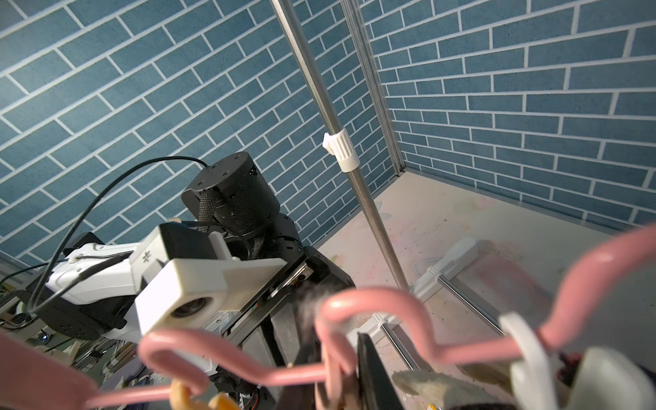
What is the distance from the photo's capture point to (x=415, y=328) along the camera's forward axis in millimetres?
78

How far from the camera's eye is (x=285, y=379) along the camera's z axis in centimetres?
7.2

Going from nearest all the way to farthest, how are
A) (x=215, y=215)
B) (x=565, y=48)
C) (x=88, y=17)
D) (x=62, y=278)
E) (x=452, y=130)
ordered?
1. (x=215, y=215)
2. (x=62, y=278)
3. (x=565, y=48)
4. (x=88, y=17)
5. (x=452, y=130)

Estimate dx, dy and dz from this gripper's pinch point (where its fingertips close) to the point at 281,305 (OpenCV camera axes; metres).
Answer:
(-0.036, 0.011, 0.066)

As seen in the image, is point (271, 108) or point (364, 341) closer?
point (364, 341)

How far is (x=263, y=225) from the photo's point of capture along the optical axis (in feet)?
0.711

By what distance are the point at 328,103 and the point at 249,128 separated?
43.6 cm

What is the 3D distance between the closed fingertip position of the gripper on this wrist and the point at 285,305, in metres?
0.074

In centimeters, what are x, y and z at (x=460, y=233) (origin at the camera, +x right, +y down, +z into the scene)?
(33.1, 5.1, 59.3)

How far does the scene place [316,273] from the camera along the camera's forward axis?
0.583 ft

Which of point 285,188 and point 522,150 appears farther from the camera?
point 285,188

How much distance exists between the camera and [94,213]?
54.0 centimetres

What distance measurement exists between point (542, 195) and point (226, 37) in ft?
2.721

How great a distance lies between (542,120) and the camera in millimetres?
450

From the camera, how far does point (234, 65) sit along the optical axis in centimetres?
57.3

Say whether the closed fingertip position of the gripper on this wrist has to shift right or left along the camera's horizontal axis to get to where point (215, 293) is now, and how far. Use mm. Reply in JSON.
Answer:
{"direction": "left", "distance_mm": 61}

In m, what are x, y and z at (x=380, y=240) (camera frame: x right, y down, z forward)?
(0.085, 0.045, 0.396)

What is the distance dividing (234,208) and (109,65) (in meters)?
0.537

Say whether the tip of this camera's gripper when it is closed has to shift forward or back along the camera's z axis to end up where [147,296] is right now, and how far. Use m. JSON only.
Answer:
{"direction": "forward", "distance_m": 0.018}

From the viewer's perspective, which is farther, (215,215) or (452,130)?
(452,130)

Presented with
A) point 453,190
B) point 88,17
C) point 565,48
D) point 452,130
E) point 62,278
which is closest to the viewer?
point 62,278

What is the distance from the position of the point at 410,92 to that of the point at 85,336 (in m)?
0.851

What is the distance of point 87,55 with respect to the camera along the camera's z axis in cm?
45.4

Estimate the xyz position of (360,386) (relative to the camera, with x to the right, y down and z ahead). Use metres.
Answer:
(0.010, 0.056, 0.079)

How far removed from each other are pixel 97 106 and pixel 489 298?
892mm

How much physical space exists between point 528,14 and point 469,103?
0.184 metres

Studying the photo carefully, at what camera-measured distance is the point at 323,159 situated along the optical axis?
2.546 feet
